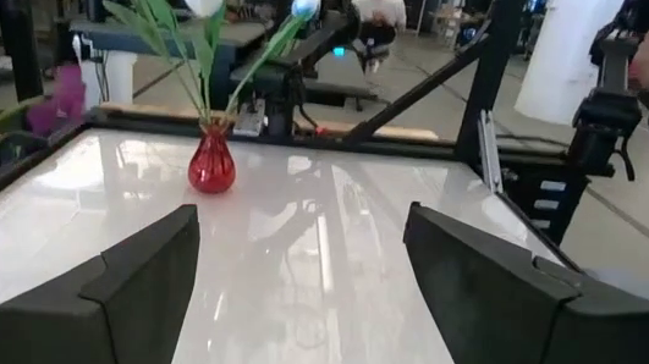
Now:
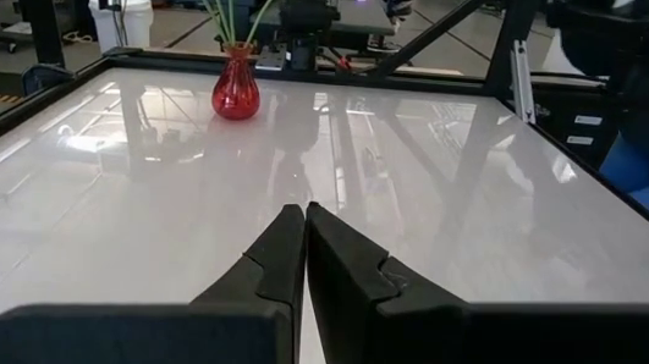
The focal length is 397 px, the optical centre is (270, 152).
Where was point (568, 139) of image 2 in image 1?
[536, 204]
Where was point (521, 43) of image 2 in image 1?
[487, 112]
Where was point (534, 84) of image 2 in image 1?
[502, 150]
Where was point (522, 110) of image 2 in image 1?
[490, 180]
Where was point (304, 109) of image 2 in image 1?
[280, 178]
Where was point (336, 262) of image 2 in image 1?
on the gripper
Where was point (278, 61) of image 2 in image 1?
[255, 125]
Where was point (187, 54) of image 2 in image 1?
[166, 115]
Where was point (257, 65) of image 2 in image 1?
[234, 130]
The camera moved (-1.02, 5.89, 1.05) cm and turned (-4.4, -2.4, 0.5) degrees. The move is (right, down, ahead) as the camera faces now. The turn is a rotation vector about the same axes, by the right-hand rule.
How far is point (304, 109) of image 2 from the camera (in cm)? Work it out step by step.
In image 1: (280, 178)
Lens distortion: small
Corrected for the turn = (280, 178) rotated by (4.4, 2.4, -0.5) degrees = (297, 147)
Parallax in y = 147 - 109 = 38 px
Pixels from centre = 147 - 152 = -5 px
Depth = (focal length * move down - pixels from centre * move ahead) / parallax = (397 * 5.89 - (-5) * 1.05) / 38 = (2338.33 - (-5.25)) / 38 = 2343.58 / 38 = 61.7 cm
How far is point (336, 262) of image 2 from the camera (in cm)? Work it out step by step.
In image 1: it moves with the camera, so can't triangulate
Depth by eye: about 7.4 cm
